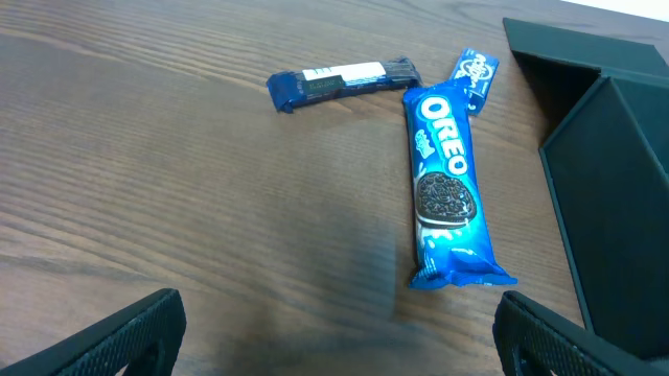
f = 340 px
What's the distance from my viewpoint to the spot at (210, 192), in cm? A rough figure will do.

24 cm or so.

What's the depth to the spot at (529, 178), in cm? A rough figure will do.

Looks like 28 cm.

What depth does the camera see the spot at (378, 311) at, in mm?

I'd estimate 203 mm.

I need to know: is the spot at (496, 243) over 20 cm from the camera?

Yes

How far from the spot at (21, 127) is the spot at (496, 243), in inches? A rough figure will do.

They're about 14 in apart.

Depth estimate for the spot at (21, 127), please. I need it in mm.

The depth is 253 mm.

